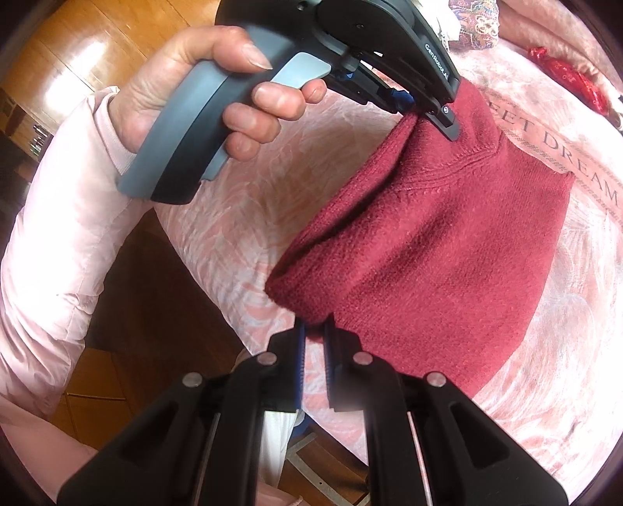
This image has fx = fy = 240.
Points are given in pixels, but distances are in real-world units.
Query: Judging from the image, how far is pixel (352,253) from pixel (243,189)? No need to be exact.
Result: 35 cm
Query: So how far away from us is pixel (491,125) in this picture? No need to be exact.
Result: 14 cm
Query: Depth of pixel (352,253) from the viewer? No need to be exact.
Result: 12 cm
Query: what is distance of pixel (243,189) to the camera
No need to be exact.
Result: 41 cm
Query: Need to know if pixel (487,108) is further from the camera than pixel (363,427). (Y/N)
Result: N
